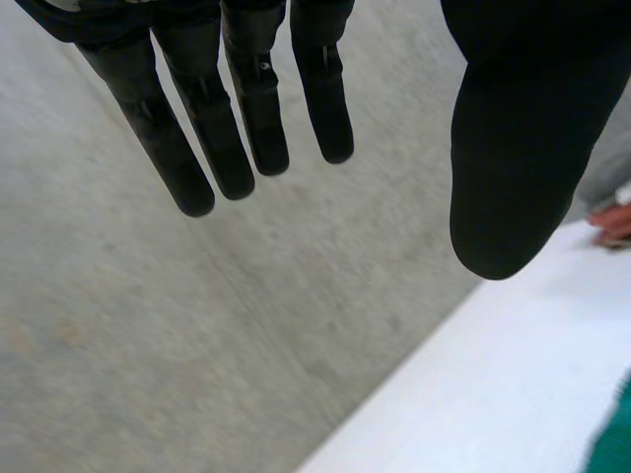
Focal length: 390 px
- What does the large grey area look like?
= It looks like a plain, mottled concrete surface.
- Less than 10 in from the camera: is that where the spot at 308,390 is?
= no
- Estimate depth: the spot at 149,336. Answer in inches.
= 24.6
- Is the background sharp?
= No, the background is blurry and out of focus.
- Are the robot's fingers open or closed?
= Open
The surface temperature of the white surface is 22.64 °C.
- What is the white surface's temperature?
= 22.64 °C
